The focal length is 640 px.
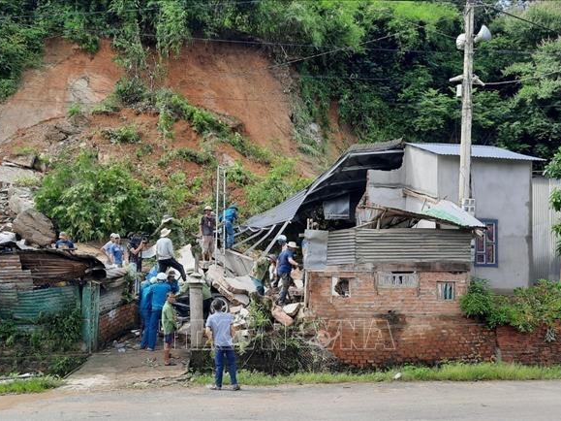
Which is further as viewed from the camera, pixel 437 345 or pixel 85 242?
pixel 85 242

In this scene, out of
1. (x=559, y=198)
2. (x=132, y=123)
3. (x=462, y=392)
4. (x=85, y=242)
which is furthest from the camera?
(x=132, y=123)

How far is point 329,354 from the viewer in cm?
1223

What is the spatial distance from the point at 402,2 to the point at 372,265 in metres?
25.5

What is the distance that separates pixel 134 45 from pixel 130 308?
1562 centimetres

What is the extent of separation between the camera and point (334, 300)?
40.8 feet

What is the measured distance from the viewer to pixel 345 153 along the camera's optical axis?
50.7ft

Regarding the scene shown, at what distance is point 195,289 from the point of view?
12.0m

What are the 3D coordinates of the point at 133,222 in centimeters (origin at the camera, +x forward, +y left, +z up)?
(1904, 440, -36)

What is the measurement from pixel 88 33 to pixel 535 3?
847 inches

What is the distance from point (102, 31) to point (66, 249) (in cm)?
1598

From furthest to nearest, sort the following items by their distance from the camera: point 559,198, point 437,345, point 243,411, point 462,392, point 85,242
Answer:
point 85,242 > point 559,198 > point 437,345 > point 462,392 > point 243,411

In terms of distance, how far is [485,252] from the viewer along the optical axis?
48.1 feet

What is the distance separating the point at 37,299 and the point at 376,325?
6359 millimetres

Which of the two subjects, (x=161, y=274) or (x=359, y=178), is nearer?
(x=161, y=274)

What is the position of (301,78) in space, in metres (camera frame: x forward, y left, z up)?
(30.04, -1.00, 6.22)

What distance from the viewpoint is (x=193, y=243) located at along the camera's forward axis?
19.1 meters

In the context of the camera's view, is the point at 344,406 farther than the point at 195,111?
No

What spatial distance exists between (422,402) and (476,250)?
5697 millimetres

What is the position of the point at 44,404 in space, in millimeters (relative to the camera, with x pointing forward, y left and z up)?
(9133, 3389, -2785)

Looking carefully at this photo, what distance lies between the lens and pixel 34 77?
2528 cm

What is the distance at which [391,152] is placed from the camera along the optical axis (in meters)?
15.9

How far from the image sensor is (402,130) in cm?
3126
